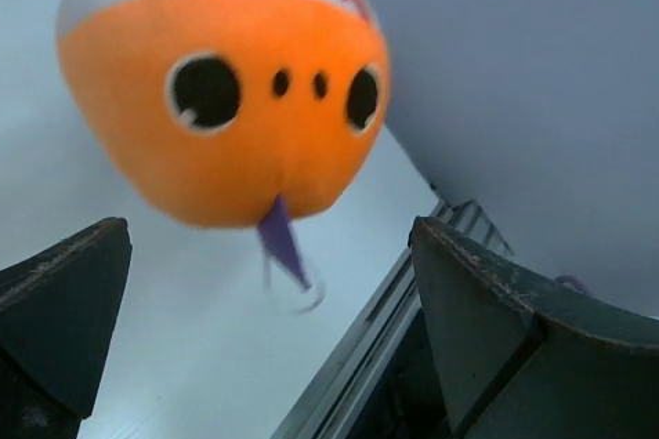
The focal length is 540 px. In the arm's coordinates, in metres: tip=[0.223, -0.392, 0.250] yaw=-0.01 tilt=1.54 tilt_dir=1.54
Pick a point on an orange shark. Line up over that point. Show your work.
Orange shark: at (221, 44)
Where the gripper would land: (26, 398)
Offset right in the picture ≈ -0.028 m (measured in the arm's xy plane; from this camera angle, the point appears right of the landing spot)
Offset up in the picture ≈ 0.043 m
Picture right, in the arm's axes = (cos(yaw), sin(yaw)) = (cos(-0.01), sin(-0.01)) = (1.000, -0.010)
Picture up, in the arm's axes = (-sin(yaw), cos(yaw)) = (0.010, 1.000)
Move = offset right × picture right + offset up × picture up = -0.028 × (1.000, -0.010) + 0.043 × (0.010, 1.000) = (-0.028, 0.043) m
New position = tip + move = (0.223, -0.392) + (-0.028, 0.043) = (0.195, -0.349) m
Length of the move = √((-0.028)² + 0.043²) = 0.051 m
Lined up already (within 0.02 m)? 0.051 ≥ 0.02, so no
